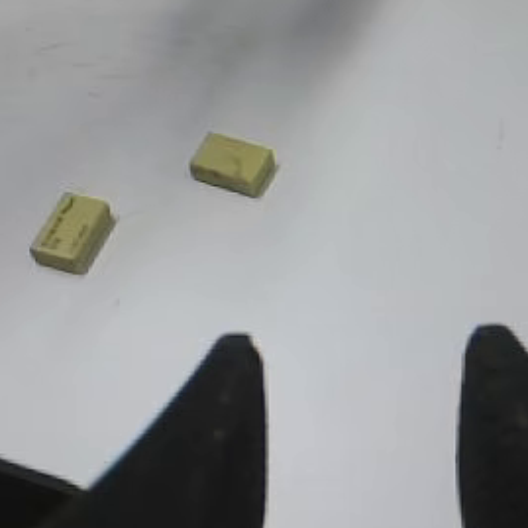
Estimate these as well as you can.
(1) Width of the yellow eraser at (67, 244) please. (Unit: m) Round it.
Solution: about 0.02 m
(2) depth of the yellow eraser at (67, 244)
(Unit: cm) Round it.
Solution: about 39 cm
